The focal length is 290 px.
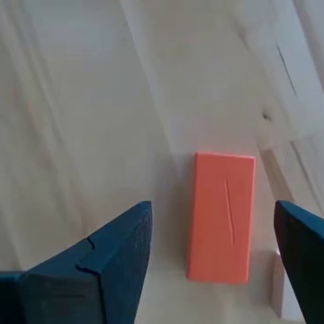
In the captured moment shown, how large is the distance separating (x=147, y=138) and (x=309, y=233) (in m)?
0.094

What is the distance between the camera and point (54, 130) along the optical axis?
153mm

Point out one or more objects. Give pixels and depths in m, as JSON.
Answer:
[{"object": "red bar", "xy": [223, 216], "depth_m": 0.133}]

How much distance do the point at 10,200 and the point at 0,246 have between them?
0.023 metres

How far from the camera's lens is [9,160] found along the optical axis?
15.4 cm

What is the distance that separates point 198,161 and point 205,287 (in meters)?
0.066

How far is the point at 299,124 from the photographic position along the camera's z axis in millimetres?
148

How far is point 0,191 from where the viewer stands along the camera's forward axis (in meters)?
0.153

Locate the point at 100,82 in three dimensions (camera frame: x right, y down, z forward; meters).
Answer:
(-0.031, -0.041, 0.153)

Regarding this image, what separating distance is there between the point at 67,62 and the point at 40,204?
0.073 meters

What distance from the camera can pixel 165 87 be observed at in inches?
5.96

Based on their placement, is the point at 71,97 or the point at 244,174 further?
the point at 71,97

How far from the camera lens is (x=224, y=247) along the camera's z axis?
133 mm

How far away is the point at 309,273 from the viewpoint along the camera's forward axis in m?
0.078

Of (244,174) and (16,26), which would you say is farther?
(16,26)

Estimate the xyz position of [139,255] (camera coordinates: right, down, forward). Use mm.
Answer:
(-6, 28, 88)

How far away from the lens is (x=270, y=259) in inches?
5.78
